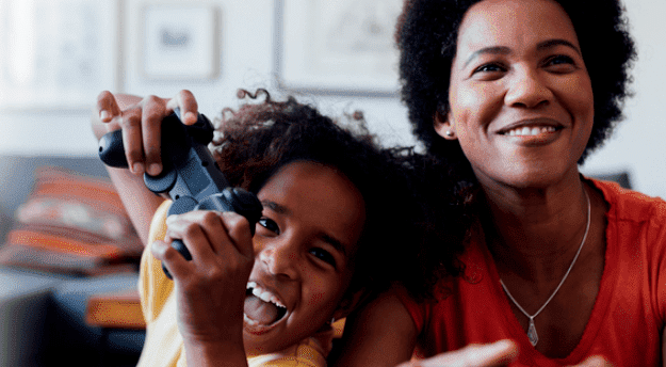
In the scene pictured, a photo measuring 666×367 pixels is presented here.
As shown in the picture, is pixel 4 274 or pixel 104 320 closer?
pixel 104 320

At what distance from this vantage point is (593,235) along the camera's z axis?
3.50ft

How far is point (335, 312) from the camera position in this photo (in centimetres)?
101

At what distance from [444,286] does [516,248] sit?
0.46 ft

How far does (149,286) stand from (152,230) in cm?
10

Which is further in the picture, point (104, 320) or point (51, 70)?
point (51, 70)

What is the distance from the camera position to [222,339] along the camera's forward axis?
71 cm

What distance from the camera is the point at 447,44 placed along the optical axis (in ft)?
3.58

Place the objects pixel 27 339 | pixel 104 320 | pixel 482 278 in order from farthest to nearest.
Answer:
pixel 27 339 → pixel 104 320 → pixel 482 278

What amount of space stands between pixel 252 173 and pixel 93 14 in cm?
243

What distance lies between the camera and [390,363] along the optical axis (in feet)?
2.91

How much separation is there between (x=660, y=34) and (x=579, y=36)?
227 centimetres

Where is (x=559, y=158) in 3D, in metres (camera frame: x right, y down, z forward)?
(0.29, -0.03, 0.96)

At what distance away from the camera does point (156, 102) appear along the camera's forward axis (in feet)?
2.73

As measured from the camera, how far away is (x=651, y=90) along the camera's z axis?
10.2ft

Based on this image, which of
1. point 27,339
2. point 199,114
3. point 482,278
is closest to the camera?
point 199,114

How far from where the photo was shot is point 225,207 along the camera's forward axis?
710mm

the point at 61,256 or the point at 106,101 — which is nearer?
the point at 106,101

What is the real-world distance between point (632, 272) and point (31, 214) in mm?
2272

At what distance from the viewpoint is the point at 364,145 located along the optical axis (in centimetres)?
110

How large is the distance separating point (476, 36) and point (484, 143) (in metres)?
0.15

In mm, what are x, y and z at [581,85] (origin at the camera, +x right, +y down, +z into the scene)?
(329, -129, 985)

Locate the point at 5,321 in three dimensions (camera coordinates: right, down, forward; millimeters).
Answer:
(-923, 389, 2037)
